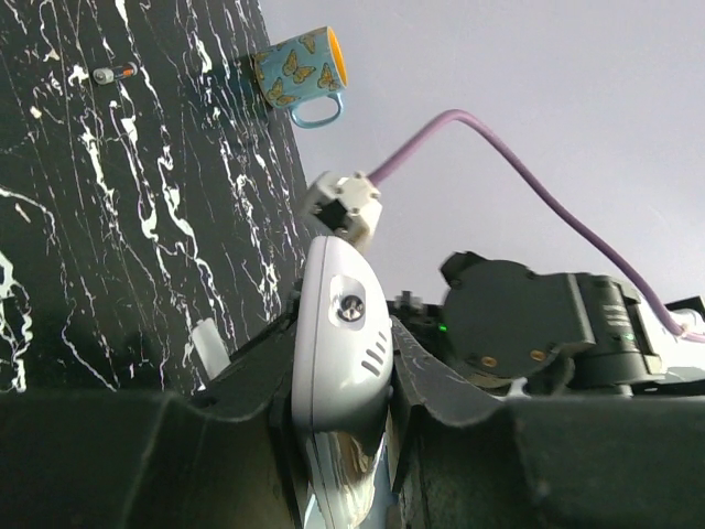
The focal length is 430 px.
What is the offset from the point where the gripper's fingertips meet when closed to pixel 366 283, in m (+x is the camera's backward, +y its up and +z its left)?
(0.058, 0.016, -0.004)

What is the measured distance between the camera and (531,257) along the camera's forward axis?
2.513ft

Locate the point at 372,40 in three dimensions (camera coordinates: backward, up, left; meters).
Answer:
(-0.737, 0.394, -0.032)

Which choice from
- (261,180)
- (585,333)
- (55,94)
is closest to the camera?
(585,333)

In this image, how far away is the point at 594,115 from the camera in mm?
702

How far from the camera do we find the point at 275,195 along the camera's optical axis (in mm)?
590

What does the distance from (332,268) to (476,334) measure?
0.125 meters

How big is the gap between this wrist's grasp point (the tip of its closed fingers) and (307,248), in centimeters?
53.5

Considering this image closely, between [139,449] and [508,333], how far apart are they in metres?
0.185

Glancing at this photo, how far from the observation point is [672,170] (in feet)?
2.291

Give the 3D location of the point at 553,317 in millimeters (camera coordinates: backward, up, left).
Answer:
(-196, -23, -91)

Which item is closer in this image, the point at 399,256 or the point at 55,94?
the point at 55,94

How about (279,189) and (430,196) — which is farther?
(430,196)

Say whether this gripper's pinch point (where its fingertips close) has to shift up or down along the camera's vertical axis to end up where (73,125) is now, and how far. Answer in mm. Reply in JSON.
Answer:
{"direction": "up", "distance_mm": 111}

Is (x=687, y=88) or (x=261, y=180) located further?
(x=687, y=88)

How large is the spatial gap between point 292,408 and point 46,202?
237mm

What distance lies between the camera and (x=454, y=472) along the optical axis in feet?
0.172

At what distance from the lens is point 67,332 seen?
9.42 inches

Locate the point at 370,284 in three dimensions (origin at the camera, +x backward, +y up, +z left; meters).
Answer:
(-0.092, -0.003, -0.004)

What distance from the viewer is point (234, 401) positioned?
0.242 feet

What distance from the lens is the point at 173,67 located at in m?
0.401

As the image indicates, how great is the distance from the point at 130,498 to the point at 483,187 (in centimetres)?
78.1

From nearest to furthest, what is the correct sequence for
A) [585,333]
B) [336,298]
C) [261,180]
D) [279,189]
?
1. [336,298]
2. [585,333]
3. [261,180]
4. [279,189]

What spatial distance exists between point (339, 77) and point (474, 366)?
51.0cm

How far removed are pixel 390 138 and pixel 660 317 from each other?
55.1 centimetres

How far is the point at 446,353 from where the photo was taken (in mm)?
211

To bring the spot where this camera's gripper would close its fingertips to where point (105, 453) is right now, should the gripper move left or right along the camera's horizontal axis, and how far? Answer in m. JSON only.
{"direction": "left", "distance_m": 0.016}
